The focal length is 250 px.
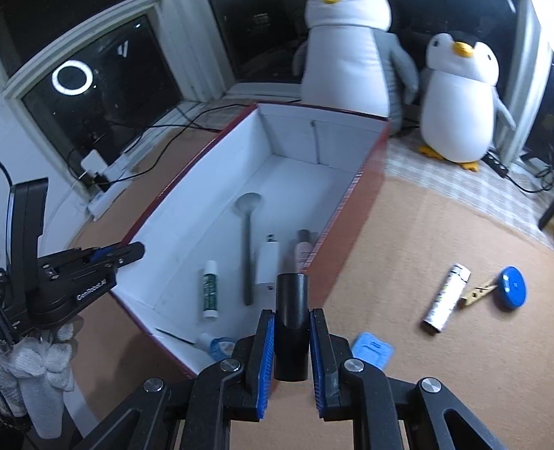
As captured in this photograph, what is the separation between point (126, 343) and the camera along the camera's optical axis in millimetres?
265

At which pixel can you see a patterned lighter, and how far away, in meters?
(446, 297), 0.207 meters

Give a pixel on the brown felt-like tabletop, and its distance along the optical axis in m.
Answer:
(474, 377), 0.157 m

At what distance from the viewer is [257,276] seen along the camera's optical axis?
24.4 cm

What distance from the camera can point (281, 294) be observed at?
115 millimetres

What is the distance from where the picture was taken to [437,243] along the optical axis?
0.255 meters

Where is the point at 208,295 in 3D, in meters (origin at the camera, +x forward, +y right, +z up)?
(0.268, -0.078, -0.077)

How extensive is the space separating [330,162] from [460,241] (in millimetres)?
210

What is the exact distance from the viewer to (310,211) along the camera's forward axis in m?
0.322

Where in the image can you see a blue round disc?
(513, 288)

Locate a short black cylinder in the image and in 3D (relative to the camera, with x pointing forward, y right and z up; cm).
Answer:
(291, 315), at (11.0, 0.6, -4.1)

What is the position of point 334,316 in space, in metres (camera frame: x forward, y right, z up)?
(0.237, 0.057, -0.091)

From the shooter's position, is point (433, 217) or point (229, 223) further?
point (229, 223)

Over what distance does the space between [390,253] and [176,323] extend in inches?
10.34

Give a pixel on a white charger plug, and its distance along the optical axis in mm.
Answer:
(268, 263), 250 mm

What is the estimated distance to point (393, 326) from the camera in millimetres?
215

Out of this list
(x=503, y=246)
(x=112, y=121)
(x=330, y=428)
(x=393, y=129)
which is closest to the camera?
(x=330, y=428)

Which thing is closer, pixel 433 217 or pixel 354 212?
pixel 354 212

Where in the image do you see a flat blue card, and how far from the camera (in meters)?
[372,349], 0.204 meters

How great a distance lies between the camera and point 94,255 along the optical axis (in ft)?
0.676

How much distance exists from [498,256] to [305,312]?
283mm

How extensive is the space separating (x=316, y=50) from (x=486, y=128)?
0.276 m

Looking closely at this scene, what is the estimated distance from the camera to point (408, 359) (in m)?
0.191
